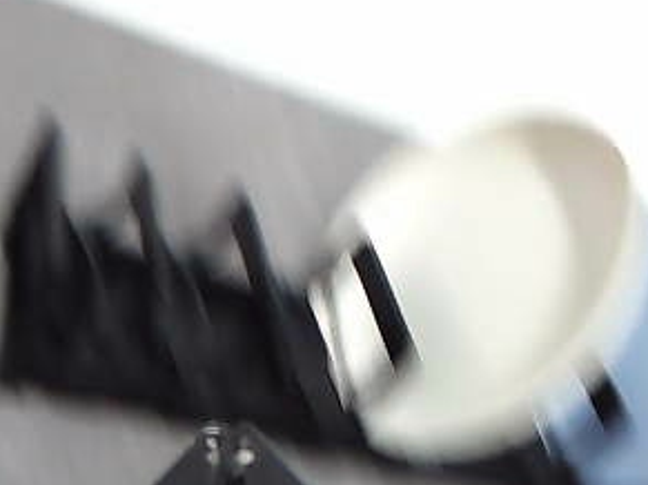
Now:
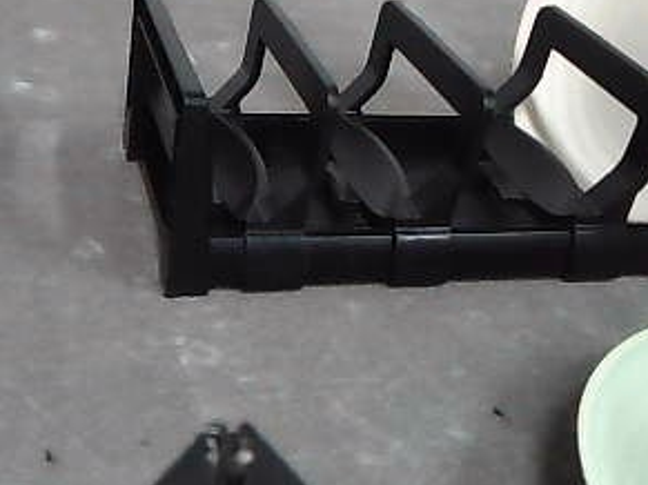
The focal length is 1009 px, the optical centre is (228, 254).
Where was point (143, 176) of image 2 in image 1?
[5, 267]
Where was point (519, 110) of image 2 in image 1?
[317, 295]
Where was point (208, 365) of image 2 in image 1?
[2, 462]
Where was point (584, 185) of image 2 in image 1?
[341, 379]
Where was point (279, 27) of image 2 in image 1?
[146, 198]
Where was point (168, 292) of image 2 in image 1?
out of view
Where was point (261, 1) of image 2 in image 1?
[141, 167]
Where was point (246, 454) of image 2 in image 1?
on the gripper
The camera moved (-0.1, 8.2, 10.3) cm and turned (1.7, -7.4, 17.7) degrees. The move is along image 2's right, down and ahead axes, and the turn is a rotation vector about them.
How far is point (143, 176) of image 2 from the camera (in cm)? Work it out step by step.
Match in image 1: (5, 267)
Lens distortion: small
With the camera's turn undone = (5, 267) rotated by (-1.7, 7.4, -17.7) degrees = (155, 342)
Parallax in y = 342 - 176 = 166 px
Pixels from centre = 342 - 254 = 88 px
Depth = (focal length · move down - pixels from centre · move ahead) / parallax = (1009 · 8.2 - 88 · 10.3) / 166 = (8273.8 - 906.4) / 166 = 7367.4 / 166 = 44.4 cm
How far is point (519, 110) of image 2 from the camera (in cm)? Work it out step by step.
Match in image 1: (317, 295)
Lens distortion: small
With the camera's turn undone = (317, 295) rotated by (-1.7, 7.4, -17.7) degrees = (462, 276)
Parallax in y = 276 - 110 = 166 px
Pixels from centre = 276 - 254 = 22 px
Depth = (focal length · move down - pixels from centre · move ahead) / parallax = (1009 · 8.2 - 22 · 10.3) / 166 = (8273.8 - 226.6) / 166 = 8047.2 / 166 = 48.5 cm
